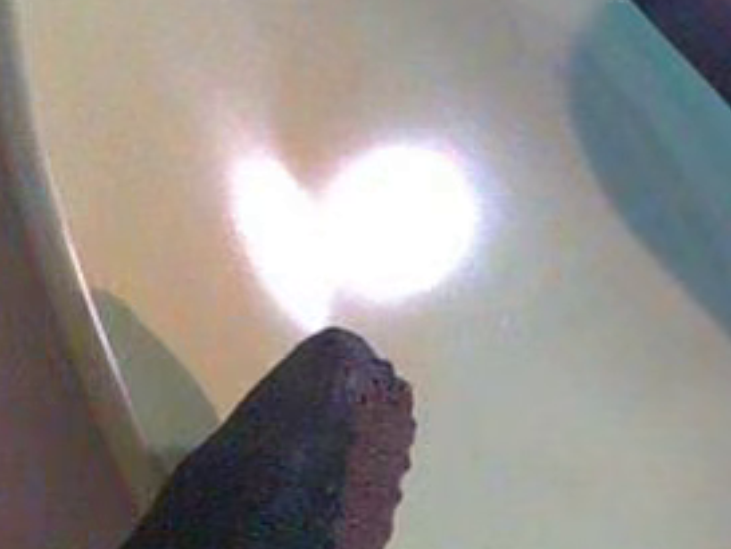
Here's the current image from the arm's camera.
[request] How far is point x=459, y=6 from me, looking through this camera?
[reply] approx. 0.214 meters
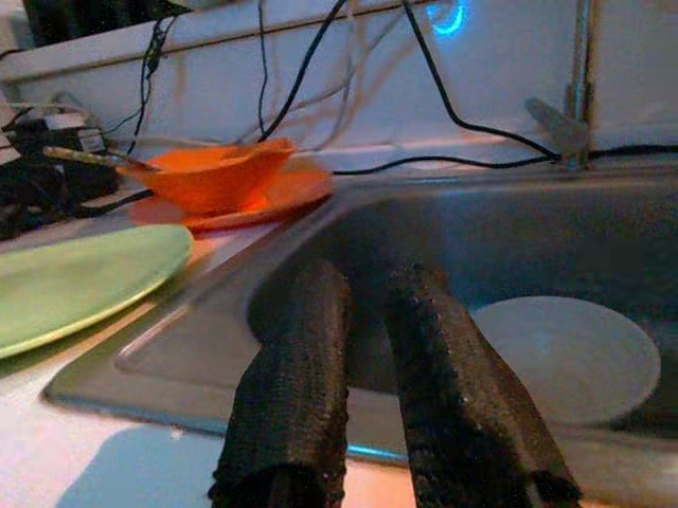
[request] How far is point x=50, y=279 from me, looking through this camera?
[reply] approx. 0.323 meters
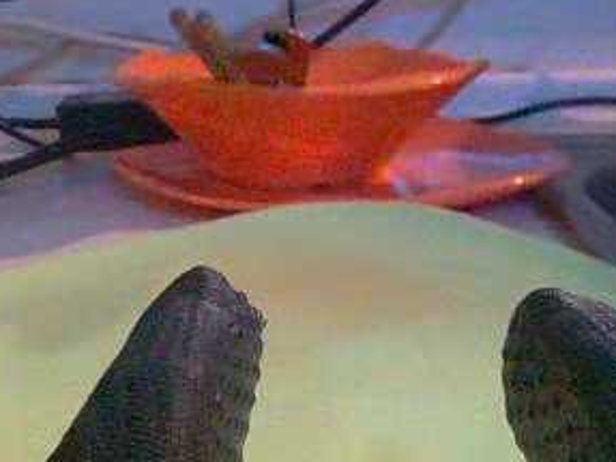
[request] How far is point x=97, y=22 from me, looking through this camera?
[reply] approx. 0.613 meters
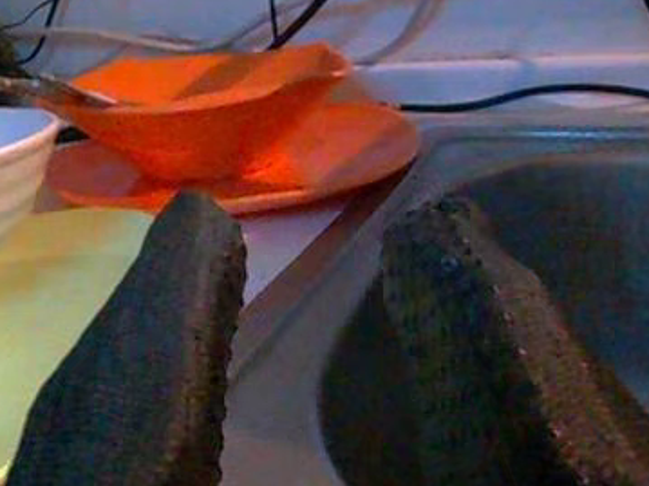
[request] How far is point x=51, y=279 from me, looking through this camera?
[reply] approx. 0.292 meters
